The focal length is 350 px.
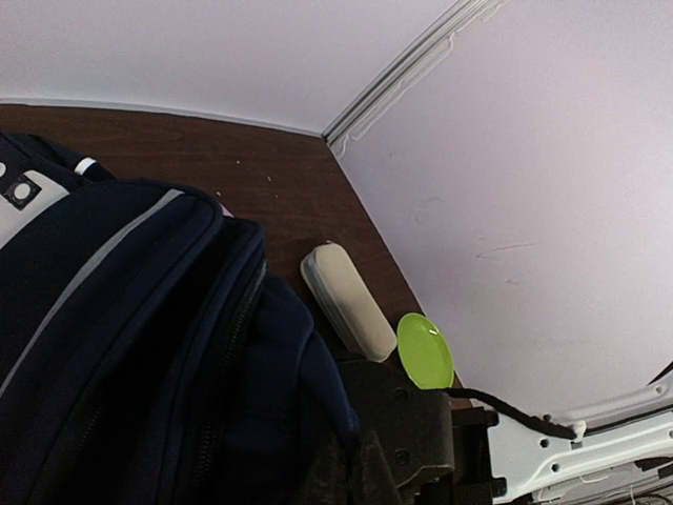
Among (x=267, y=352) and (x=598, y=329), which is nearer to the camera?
(x=267, y=352)

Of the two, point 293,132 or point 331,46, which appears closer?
point 331,46

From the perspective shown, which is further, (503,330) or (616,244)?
(503,330)

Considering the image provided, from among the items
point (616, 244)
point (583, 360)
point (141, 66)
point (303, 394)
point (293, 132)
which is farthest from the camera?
point (293, 132)

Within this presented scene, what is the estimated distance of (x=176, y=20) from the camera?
358 mm

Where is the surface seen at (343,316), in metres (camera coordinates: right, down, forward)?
(-0.002, 0.068, 0.453)

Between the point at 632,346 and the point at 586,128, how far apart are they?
0.393 metres

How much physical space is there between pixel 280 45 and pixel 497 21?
1.401ft

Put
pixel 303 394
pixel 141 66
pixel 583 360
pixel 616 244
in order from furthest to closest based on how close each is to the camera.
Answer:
pixel 583 360
pixel 616 244
pixel 141 66
pixel 303 394

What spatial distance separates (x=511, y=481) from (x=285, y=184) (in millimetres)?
522

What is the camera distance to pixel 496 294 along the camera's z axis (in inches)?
24.95

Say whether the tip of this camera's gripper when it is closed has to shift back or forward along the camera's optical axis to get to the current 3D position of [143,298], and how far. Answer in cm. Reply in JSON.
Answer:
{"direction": "forward", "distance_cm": 2.3}

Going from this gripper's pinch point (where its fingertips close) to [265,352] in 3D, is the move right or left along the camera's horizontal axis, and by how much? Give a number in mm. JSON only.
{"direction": "left", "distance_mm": 27}

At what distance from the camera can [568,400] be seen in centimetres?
55.7

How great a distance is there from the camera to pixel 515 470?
0.164m

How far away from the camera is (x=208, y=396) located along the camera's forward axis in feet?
0.334

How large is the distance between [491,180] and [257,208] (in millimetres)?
424

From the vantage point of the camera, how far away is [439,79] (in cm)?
64.1

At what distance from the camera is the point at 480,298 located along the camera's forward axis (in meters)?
0.655

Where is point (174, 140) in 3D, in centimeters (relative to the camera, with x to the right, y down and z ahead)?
(-24.6, -17.6, 44.8)

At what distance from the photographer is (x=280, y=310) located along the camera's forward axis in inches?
4.80

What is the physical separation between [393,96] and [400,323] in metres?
0.481

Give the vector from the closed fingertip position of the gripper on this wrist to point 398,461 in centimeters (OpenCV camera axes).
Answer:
(1.9, 2.1, 2.5)

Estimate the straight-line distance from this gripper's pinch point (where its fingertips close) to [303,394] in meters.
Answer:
0.021

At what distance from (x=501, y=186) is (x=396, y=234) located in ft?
0.805

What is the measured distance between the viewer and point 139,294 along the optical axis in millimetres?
117

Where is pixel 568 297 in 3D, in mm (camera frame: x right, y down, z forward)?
(402, 61, 549)
